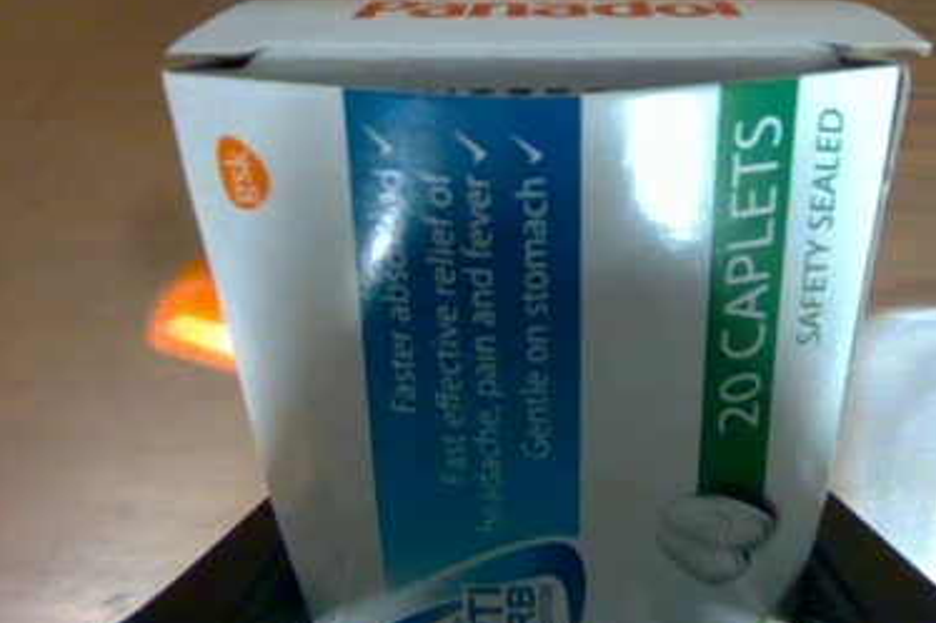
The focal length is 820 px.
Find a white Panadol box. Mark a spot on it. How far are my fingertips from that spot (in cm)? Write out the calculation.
Where the fingertips would meet: at (549, 480), depth ≈ 9.5 cm
White Panadol box: at (536, 191), depth ≈ 5.4 cm
Ahead = object depth - fingertip depth = 5.4 - 9.5 = -4.1 cm
Right of the fingertips ≈ 0.0 cm
Down from the fingertips ≈ -3.4 cm
Distance = √(ahead² + right² + down²) = √((-4.1)² + 0.0² + (-3.4)²) = 5.3 cm
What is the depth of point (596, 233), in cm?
5.5
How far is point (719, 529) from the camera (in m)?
0.065
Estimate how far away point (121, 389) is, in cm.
25.0
